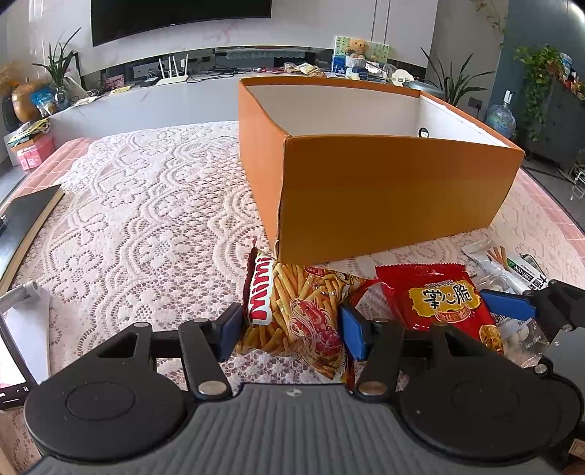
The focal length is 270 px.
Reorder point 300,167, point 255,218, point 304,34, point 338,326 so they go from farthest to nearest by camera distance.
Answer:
point 304,34
point 255,218
point 300,167
point 338,326

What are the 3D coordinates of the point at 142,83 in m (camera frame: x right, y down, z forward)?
(-0.973, -1.025, 1.330)

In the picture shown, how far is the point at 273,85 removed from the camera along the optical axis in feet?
0.988

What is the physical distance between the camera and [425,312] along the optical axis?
17.6 cm

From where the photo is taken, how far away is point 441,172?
0.648ft

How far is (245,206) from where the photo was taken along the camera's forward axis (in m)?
0.288

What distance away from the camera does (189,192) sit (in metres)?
0.302

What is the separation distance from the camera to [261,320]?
0.433 ft

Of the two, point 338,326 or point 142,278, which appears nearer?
point 338,326

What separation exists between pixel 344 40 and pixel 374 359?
1.949m

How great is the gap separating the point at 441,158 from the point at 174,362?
249 mm

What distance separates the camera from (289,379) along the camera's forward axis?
0.533ft

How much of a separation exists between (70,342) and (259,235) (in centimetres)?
20.0

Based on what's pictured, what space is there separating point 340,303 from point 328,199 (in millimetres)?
76

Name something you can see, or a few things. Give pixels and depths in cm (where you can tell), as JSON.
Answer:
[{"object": "red noodle-snack bag", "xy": [442, 300], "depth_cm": 18.3}, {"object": "shrimp-stick snack bag", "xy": [304, 314], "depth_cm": 13.1}, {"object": "dark book", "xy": [26, 216]}, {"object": "white stand", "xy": [22, 292]}, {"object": "open orange box", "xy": [384, 190], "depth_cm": 19.3}]

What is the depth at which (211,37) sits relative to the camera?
4.316ft

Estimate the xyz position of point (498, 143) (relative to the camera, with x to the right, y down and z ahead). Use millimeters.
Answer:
(258, -127, 256)

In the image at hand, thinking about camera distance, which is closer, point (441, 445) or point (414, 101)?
point (441, 445)
